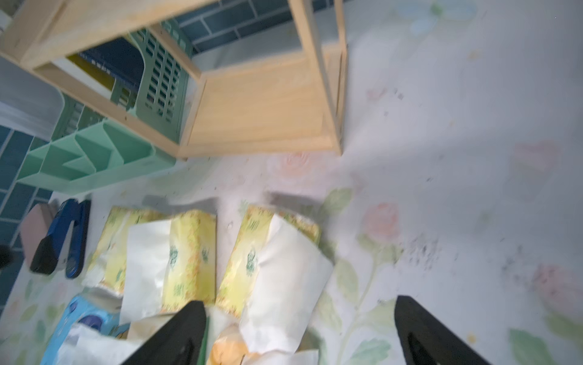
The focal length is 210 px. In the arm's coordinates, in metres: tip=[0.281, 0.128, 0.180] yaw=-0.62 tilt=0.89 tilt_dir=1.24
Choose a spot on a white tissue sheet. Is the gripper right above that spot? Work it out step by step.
White tissue sheet: at (294, 272)
Spot straight below the gripper: (343, 289)
Error right in the picture ≈ -0.045 m
Error up in the picture ≈ 0.017 m
Picture right, in the arm's axes = (cos(yaw), sin(yaw)) = (cos(-0.62), sin(-0.62)) = (0.814, -0.581)
Picture up, in the arm's axes = (-sin(yaw), cos(yaw)) = (0.581, 0.814)
Move = error right * picture right + error up * picture up = -0.045 * (0.814, -0.581) + 0.017 * (0.581, 0.814) = (-0.027, 0.040) m
Target = tip + move = (0.281, 0.128) + (-0.027, 0.040) = (0.254, 0.168) m
Length of the move = sqrt((-0.027)^2 + 0.040^2) = 0.048 m
Lined up (within 0.02 m)? 0.048 >= 0.02, so no
